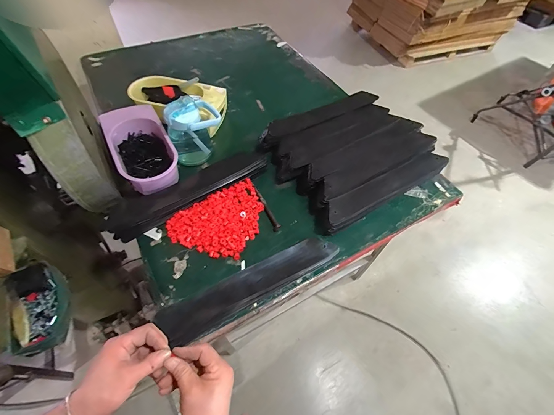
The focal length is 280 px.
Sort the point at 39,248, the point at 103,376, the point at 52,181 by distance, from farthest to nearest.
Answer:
1. the point at 52,181
2. the point at 39,248
3. the point at 103,376

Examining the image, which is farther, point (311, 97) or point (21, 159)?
point (311, 97)

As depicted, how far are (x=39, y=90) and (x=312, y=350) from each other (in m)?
1.293

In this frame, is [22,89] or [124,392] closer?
[124,392]

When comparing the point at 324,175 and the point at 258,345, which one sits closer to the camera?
the point at 324,175

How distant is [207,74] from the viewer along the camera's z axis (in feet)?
3.735

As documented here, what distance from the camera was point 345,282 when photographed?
4.723 feet

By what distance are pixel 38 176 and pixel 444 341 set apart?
1.648 meters

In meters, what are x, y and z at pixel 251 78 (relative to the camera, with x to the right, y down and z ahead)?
(-0.100, -0.508, 1.086)

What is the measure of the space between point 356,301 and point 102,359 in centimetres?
126.9

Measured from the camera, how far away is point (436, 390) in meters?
1.154

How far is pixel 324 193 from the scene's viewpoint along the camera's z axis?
0.686m

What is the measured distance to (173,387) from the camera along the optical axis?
1.221 ft

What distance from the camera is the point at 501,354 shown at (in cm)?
120.4

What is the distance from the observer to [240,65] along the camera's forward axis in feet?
3.718

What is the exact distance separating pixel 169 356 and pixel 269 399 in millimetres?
988

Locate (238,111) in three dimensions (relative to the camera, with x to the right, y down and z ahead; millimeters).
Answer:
(-136, -341, 979)

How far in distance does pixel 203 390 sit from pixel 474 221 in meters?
2.026

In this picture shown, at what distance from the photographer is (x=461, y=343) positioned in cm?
125.6

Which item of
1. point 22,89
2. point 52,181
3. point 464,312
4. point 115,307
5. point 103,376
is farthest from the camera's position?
point 464,312

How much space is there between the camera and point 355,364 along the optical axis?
1230 millimetres

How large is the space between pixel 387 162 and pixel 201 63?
2.775ft

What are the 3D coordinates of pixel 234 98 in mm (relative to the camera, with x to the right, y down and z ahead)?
(-156, -400, 1012)
